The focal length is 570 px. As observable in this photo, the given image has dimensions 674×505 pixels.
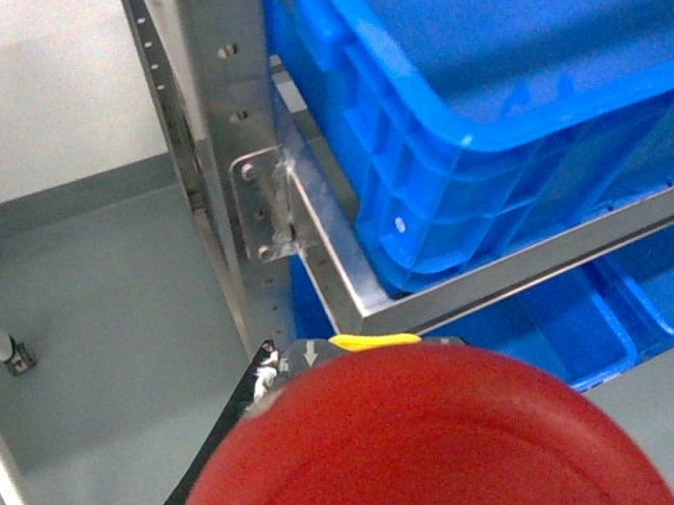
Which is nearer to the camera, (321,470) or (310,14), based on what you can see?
(321,470)

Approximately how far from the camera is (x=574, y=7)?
553 mm

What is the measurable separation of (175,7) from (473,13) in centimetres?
34.0

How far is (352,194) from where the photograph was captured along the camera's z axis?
1.327 ft

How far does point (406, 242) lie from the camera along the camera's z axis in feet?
1.172

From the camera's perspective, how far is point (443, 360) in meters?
0.089

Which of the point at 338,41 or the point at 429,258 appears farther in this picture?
the point at 429,258

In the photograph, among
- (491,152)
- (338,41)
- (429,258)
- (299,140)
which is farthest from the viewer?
(299,140)

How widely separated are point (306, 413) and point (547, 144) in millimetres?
237

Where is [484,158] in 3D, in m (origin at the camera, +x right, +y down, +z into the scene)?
(0.069, -0.044, 0.264)

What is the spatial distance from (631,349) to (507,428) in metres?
0.810

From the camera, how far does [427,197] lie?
304 mm

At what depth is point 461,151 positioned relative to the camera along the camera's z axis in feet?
0.842

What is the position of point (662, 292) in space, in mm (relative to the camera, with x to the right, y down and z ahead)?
(538, 66, 948)

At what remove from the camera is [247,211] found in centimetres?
42.4

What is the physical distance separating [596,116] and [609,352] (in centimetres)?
66.9

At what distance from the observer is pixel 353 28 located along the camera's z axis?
0.925 feet

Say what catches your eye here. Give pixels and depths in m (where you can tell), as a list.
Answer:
- grey floor (80,307)
- blue box (483,83): 0.497 m
- red button (441,459): 0.080 m
